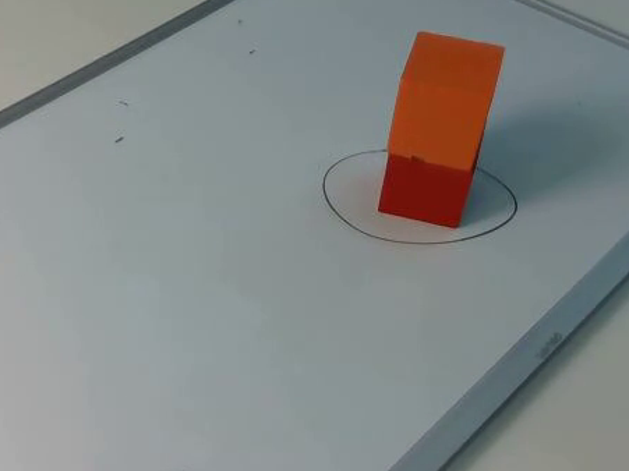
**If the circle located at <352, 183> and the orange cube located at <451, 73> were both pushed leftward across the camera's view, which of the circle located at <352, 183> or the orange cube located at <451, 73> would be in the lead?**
The circle.

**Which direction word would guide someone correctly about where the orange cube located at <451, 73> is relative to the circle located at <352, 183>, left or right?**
Right.

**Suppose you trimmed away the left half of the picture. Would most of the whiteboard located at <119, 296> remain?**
No.

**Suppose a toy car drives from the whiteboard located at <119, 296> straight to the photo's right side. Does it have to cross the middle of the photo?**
Yes.

